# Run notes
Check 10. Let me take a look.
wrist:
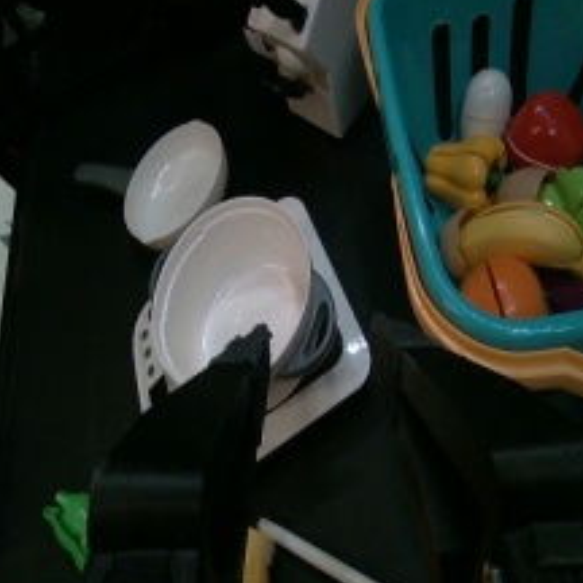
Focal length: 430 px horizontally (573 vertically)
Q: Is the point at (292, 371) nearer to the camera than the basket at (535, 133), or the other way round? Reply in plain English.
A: The point at (292, 371), it seems.
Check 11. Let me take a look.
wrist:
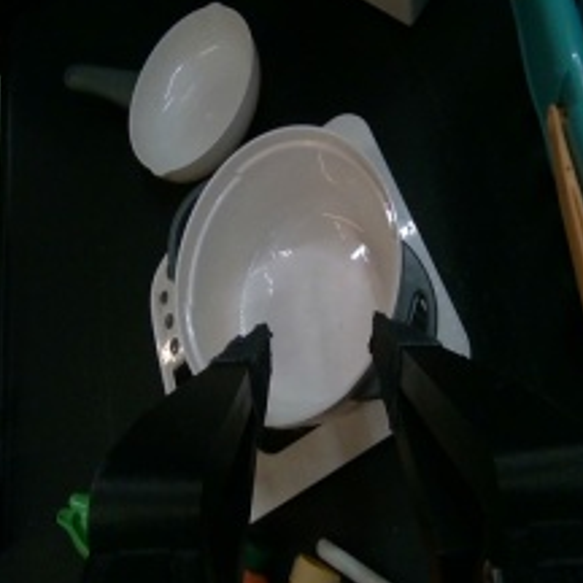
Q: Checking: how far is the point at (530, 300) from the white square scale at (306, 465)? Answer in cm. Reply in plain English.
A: About 15.1 cm, straight-line.
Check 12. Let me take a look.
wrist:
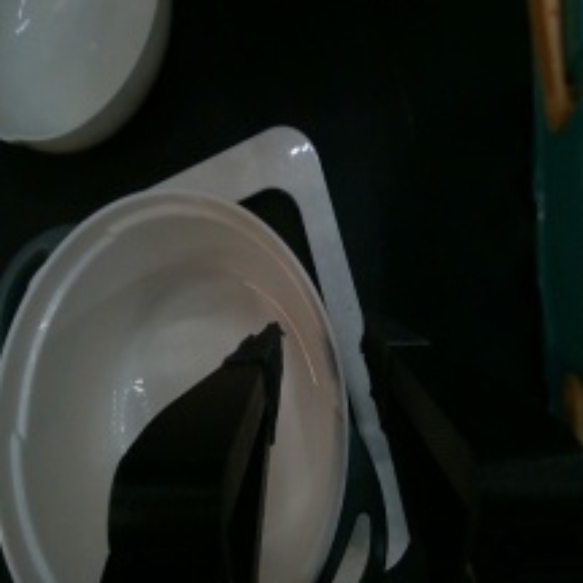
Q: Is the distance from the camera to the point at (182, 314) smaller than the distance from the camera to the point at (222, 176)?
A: yes
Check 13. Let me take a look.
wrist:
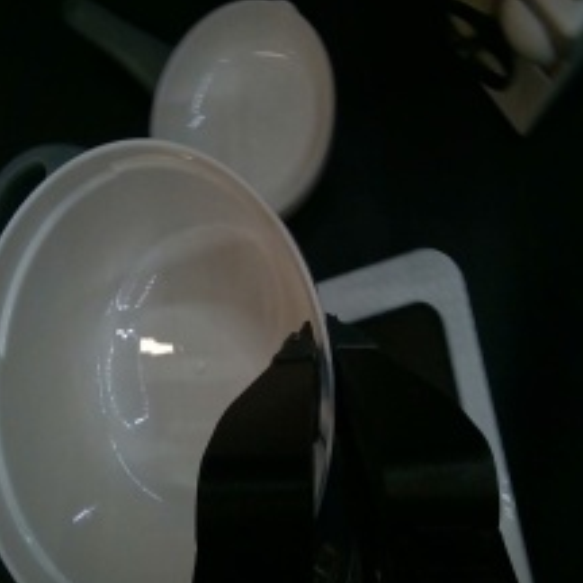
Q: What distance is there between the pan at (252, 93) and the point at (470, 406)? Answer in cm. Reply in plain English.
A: About 20.2 cm.
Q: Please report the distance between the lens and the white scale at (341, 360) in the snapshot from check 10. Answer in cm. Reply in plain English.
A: It's 32.4 cm away.
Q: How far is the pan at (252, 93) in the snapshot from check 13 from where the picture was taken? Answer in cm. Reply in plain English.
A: The depth is 28.6 cm.
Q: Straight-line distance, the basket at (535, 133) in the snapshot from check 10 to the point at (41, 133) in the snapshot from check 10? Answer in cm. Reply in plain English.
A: 64.6 cm or so.
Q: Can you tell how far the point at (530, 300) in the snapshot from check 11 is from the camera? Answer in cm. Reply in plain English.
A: The depth is 24.3 cm.
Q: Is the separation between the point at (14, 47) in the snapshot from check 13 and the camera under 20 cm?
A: no
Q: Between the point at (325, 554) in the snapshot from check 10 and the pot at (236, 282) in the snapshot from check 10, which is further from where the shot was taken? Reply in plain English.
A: The pot at (236, 282) in the snapshot from check 10 is deeper.
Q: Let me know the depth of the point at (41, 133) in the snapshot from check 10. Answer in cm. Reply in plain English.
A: About 63.2 cm.
